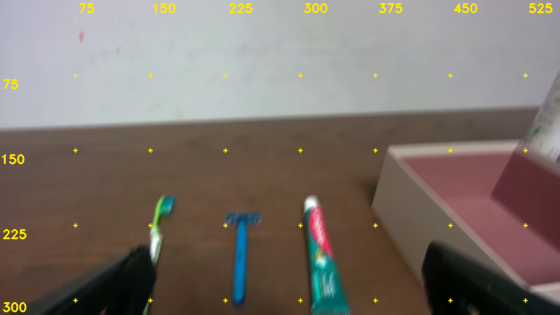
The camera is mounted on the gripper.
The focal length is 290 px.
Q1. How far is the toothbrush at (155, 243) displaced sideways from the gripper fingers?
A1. 13.7 centimeters left

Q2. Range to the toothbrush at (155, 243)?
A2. roughly 30.6 centimeters

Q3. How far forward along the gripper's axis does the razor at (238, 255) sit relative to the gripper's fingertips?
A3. roughly 14.5 centimeters

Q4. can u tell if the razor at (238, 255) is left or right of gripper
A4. left

